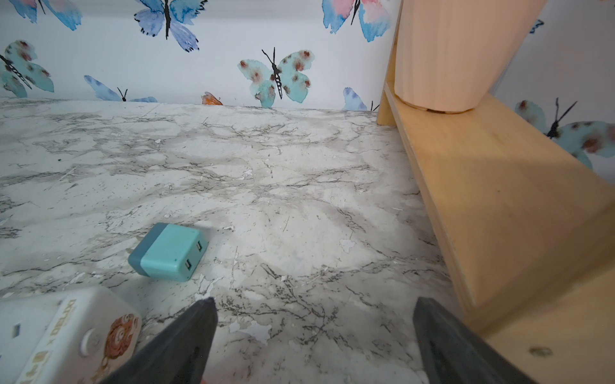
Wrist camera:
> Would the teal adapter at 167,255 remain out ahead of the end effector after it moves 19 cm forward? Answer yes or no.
No.
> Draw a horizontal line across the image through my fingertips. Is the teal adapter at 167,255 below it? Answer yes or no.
No.
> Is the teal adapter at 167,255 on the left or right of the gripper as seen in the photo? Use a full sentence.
With the gripper as reference, the teal adapter at 167,255 sits to the left.
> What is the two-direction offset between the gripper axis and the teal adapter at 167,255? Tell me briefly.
Move 12.1 cm left and 3.8 cm down.
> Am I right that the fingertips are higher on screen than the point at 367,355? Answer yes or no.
Yes.
